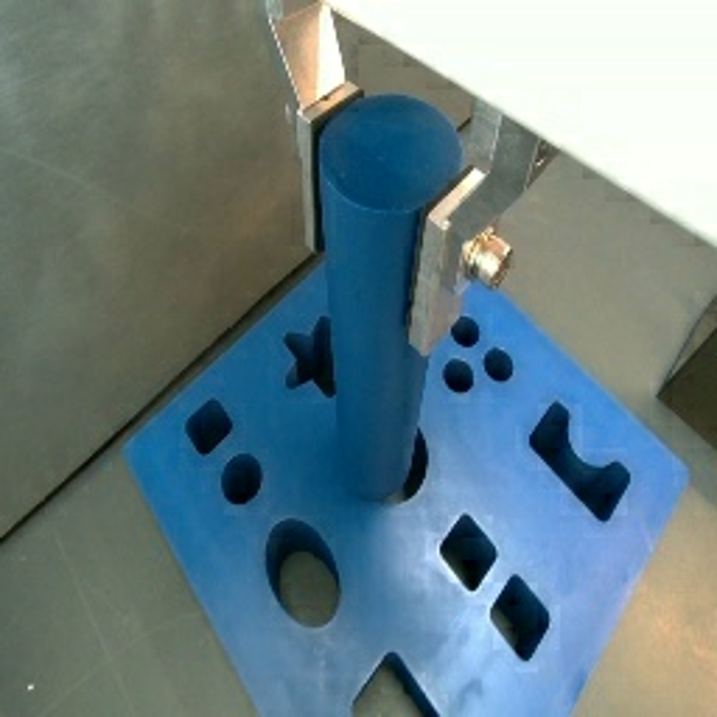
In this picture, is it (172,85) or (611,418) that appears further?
(172,85)

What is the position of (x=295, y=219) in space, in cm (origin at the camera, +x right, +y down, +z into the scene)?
(-4.4, -8.5, 35.0)

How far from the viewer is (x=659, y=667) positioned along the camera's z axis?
24.6 centimetres

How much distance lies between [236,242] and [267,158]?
55 mm

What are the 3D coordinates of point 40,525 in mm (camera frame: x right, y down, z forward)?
(-198, 79, 278)

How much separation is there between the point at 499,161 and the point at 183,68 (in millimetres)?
272

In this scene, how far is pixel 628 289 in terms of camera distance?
1.189 ft

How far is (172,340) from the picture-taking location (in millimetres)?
309

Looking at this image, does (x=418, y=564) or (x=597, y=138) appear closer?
(x=597, y=138)

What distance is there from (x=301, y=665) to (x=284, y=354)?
131 mm

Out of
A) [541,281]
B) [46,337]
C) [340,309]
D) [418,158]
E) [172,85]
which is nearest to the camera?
[418,158]

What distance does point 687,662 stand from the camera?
0.248 metres

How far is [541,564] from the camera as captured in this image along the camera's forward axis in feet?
0.723

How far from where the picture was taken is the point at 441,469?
24.2 centimetres

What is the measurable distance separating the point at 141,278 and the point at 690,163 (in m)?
0.301

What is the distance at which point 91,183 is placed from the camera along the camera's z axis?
0.276 metres

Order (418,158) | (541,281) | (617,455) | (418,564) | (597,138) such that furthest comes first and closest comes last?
(541,281)
(617,455)
(418,564)
(418,158)
(597,138)

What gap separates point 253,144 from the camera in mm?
327

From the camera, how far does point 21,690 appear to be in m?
0.241

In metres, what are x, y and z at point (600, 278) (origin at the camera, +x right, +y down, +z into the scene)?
(0.211, -0.053, 0.367)

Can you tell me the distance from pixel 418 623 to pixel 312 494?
0.072 m

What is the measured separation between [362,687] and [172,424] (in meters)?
0.148

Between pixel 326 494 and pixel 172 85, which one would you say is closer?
pixel 326 494
